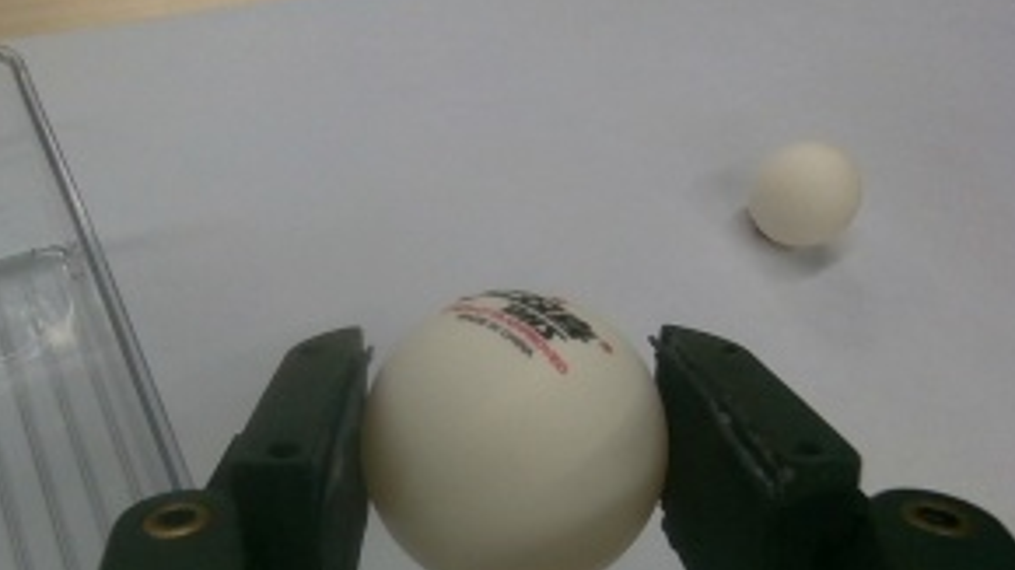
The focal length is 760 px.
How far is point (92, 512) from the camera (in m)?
0.202
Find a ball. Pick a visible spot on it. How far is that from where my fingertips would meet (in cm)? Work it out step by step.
Where the fingertips would meet: pixel (502, 393), depth ≈ 11.4 cm
Ball: pixel (512, 445), depth ≈ 7.3 cm
Forward = object depth − fingertip depth = 7.3 − 11.4 = -4.1 cm
Right of the fingertips ≈ -0.2 cm
Down from the fingertips ≈ 0.2 cm
Straight-line distance = √(forward² + right² + down²) = √((-4.1)² + (-0.2)² + 0.2²) = 4.1 cm
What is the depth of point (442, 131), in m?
0.311
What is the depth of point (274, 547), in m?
0.072
